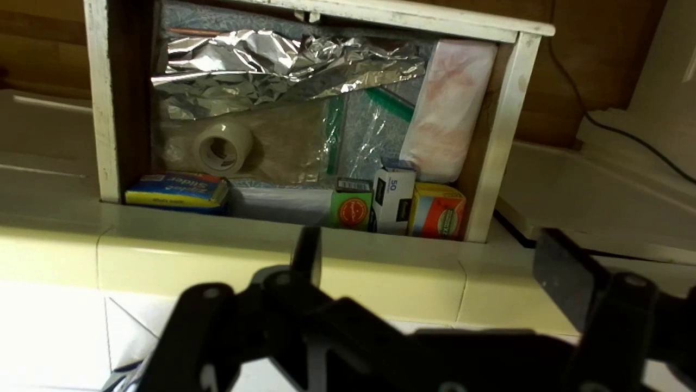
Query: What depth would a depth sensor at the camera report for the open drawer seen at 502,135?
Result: About 436 mm.
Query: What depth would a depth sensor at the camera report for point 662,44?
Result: About 1023 mm.
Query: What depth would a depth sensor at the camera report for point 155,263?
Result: About 323 mm.
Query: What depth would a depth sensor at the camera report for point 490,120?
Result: About 441 mm.
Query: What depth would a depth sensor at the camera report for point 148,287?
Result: About 332 mm.
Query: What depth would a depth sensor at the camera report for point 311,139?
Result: About 499 mm.
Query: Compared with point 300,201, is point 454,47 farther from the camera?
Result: No.
